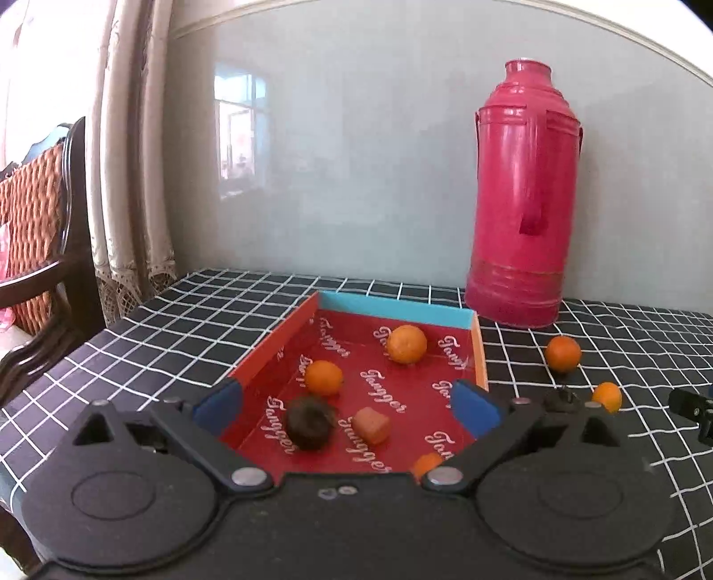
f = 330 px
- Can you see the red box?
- yes
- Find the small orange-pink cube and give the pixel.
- (372, 425)
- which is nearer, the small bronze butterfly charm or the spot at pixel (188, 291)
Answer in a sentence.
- This image doesn't seem to have a small bronze butterfly charm in it.
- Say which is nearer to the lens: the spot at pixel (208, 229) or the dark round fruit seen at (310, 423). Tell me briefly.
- The dark round fruit seen at (310, 423).
